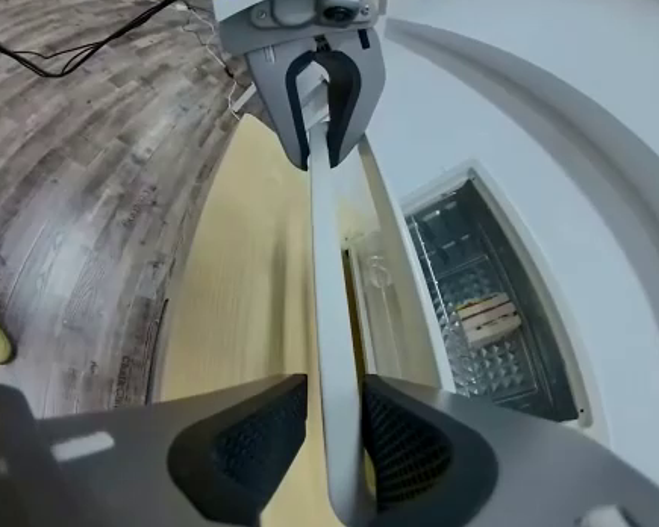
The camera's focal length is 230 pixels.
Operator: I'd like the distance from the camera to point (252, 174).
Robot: About 0.309 metres.
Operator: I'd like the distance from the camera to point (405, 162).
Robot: About 0.922 metres.
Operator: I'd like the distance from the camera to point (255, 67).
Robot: About 0.126 metres.
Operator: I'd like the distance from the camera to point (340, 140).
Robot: About 0.176 metres.
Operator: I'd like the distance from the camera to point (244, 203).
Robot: About 0.274 metres.
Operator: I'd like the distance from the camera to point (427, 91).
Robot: About 1.015 metres.
